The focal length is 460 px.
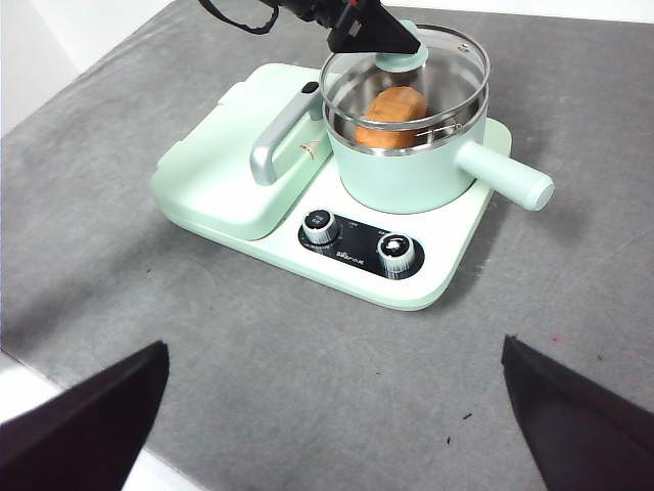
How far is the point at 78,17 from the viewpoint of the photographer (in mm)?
1326

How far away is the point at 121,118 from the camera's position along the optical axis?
2.548 feet

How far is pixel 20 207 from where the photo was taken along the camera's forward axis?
2.234 feet

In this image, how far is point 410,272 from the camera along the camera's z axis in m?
0.420

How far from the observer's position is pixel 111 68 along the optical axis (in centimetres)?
88.9

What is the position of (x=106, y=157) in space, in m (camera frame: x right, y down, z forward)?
(-0.353, -0.135, 0.716)

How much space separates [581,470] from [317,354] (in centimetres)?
37.2

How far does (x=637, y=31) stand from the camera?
65.5 centimetres

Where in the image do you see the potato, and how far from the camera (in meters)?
(390, 115), 0.430 meters

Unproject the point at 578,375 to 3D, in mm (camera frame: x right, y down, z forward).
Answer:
(52, 28, 100)

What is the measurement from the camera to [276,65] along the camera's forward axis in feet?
2.018

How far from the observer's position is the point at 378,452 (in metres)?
0.386

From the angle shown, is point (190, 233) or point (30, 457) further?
point (190, 233)

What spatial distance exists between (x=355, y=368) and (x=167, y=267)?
0.268m

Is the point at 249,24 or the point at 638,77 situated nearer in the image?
the point at 638,77

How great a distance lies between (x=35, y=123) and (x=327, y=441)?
2.545ft

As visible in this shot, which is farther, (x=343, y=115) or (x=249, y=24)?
(x=249, y=24)

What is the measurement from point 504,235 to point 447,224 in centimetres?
8.4

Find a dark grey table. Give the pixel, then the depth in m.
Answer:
(308, 380), 0.436 m
